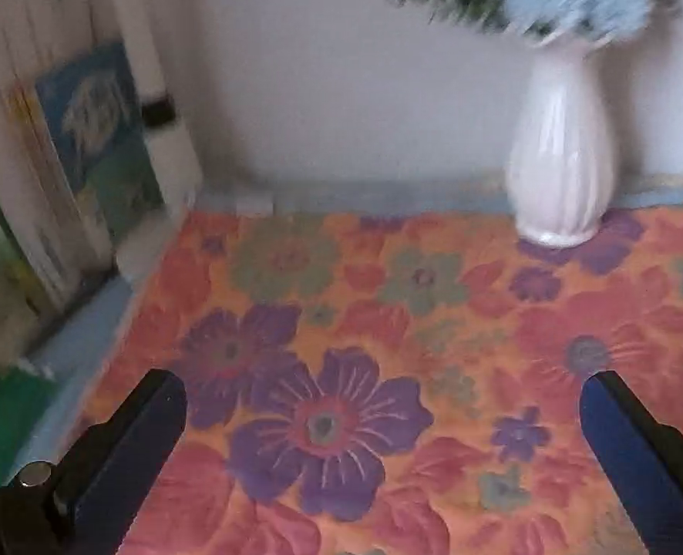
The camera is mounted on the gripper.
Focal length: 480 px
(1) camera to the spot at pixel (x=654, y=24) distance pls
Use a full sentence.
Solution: The distance between the camera and the spot at pixel (x=654, y=24) comes out to 326 millimetres.
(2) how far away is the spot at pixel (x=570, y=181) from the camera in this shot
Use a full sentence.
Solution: Seen from the camera, the spot at pixel (x=570, y=181) lies at a depth of 319 millimetres.
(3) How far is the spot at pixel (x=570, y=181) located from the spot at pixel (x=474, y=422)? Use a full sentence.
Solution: The spot at pixel (x=570, y=181) and the spot at pixel (x=474, y=422) sit about 194 millimetres from each other.
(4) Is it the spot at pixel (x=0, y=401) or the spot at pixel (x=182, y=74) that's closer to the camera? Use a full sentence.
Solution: Of the spot at pixel (x=0, y=401) and the spot at pixel (x=182, y=74), nearest the camera position is the spot at pixel (x=0, y=401).
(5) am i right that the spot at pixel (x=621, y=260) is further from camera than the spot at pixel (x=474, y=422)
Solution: Yep.
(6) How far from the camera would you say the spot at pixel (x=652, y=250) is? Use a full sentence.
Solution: From the viewpoint of this photo, the spot at pixel (x=652, y=250) is 320 millimetres away.
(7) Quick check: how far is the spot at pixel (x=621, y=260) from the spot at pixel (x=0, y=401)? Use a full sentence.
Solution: The distance of the spot at pixel (x=621, y=260) from the spot at pixel (x=0, y=401) is about 526 millimetres.
